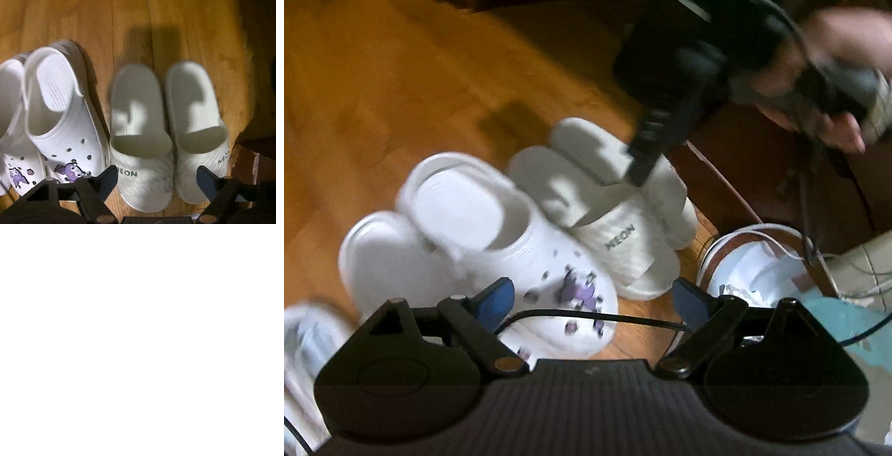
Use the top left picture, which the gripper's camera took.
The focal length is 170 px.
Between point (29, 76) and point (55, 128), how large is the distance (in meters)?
0.102

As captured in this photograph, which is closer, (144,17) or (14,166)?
(14,166)

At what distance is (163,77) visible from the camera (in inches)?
11.74

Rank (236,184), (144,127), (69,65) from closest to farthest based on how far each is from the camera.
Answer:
1. (236,184)
2. (69,65)
3. (144,127)

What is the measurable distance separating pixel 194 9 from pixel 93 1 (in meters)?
0.201

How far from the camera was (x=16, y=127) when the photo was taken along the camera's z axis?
20.8 centimetres

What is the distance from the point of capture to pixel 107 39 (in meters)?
0.297

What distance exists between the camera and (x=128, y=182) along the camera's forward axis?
24.4 cm

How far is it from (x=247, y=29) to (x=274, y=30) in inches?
3.99

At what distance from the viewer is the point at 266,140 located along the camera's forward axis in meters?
0.278

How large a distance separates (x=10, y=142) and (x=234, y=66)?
0.412 meters

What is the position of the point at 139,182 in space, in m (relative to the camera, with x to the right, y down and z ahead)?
(0.001, 0.101, 0.241)

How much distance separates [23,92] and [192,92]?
25.9 cm

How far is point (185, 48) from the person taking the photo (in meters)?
0.304

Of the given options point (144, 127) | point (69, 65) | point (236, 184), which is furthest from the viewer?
point (144, 127)

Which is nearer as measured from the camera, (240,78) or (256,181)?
(256,181)

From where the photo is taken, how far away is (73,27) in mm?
297

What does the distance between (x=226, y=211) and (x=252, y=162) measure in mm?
236

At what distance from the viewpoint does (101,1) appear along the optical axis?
0.297 meters

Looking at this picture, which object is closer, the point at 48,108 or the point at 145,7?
the point at 48,108

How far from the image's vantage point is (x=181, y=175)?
0.827ft

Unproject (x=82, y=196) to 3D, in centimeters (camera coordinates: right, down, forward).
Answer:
(-2.6, 3.8, 7.2)

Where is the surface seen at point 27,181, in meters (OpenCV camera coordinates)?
(-0.184, 0.105, 0.231)
